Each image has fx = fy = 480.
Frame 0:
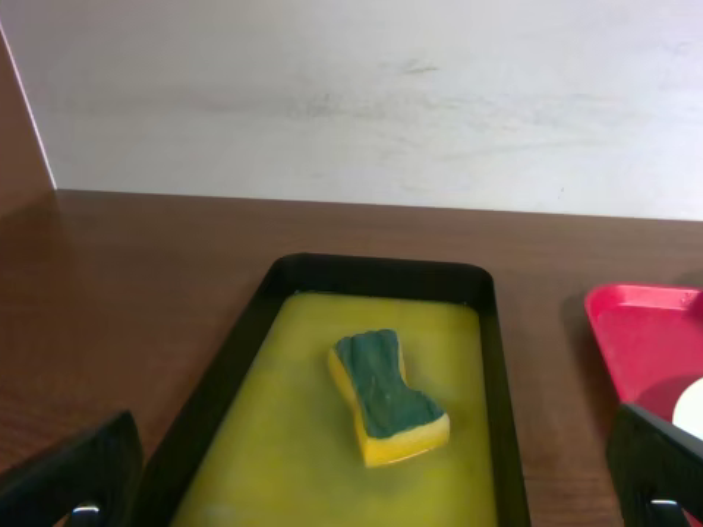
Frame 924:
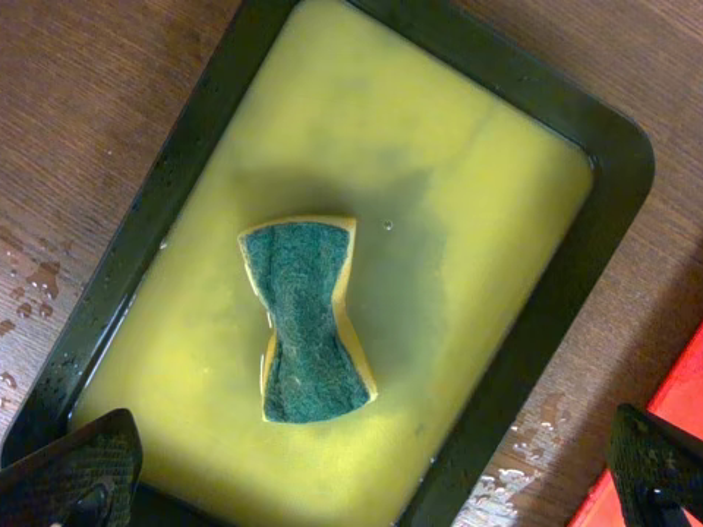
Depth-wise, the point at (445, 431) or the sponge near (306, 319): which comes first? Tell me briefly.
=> The sponge near (306, 319), it seems.
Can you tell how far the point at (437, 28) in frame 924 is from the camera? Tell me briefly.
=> Depth: 216 millimetres.
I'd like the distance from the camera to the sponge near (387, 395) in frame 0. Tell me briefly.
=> The depth is 290 millimetres.
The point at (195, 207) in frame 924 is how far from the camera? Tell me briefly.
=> About 235 millimetres.
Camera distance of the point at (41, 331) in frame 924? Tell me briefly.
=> I'd say 240 millimetres.
